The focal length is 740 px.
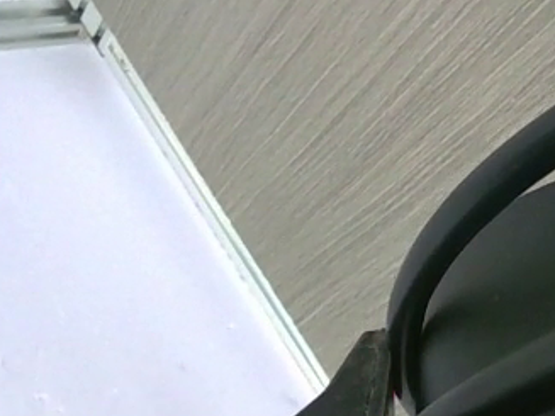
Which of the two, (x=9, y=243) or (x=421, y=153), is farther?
(x=9, y=243)

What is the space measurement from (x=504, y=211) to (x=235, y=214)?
51.1 cm

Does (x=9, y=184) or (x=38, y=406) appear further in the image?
(x=9, y=184)

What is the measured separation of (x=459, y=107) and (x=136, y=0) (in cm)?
30.4

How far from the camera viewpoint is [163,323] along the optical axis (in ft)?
2.104

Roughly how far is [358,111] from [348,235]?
9.1cm

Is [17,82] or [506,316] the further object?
[17,82]

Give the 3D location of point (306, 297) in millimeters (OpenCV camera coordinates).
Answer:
(24, 70, 576)

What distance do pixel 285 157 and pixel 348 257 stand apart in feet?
0.284

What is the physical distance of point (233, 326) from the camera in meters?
0.673

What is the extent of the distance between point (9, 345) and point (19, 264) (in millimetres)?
67

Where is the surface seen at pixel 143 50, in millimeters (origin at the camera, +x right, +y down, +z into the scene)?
(-103, -126, 631)

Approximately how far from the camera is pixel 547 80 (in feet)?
1.269

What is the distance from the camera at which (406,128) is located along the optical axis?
46.4 centimetres

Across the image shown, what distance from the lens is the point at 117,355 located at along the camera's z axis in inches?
23.85

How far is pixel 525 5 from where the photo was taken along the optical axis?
1.265 ft

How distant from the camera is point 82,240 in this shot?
2.112 feet

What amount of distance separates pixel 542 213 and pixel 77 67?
0.684 metres

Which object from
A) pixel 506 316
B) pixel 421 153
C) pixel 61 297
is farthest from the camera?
pixel 61 297

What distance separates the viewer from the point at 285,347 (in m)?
0.674

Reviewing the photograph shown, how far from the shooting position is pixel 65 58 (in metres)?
0.730

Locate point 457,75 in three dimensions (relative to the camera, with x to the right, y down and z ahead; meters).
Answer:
(0.106, -0.078, 0.427)

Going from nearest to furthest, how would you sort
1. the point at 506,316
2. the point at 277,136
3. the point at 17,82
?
the point at 506,316, the point at 277,136, the point at 17,82
